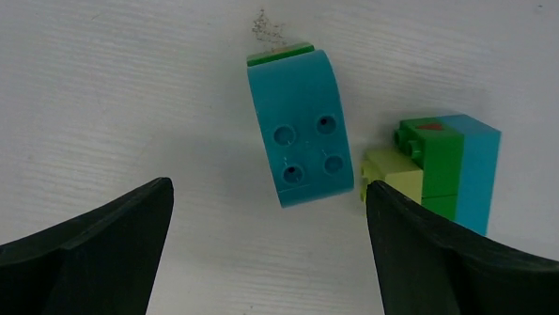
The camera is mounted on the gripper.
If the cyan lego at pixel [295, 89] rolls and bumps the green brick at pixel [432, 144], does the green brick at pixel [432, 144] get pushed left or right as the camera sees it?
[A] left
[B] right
B
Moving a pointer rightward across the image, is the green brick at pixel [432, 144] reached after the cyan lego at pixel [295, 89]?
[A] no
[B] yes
B
